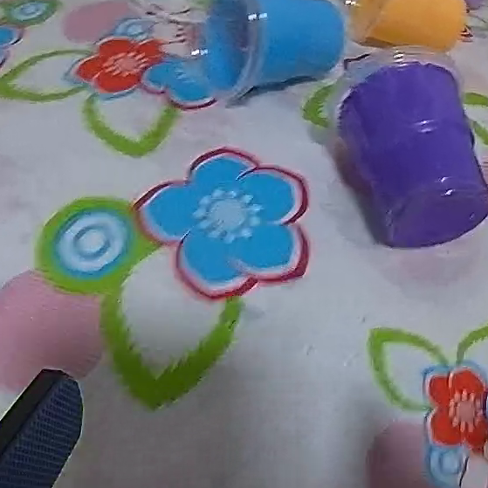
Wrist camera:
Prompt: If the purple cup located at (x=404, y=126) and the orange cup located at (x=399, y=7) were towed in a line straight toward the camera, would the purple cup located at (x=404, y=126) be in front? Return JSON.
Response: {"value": "yes"}

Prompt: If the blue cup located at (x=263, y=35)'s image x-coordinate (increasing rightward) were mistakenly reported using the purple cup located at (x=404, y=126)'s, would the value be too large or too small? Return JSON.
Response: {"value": "too large"}

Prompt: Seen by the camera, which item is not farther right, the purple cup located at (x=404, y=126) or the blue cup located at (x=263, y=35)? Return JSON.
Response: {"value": "the blue cup"}

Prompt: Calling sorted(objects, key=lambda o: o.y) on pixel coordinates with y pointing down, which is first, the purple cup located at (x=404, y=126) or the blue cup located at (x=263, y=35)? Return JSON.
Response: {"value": "the blue cup"}

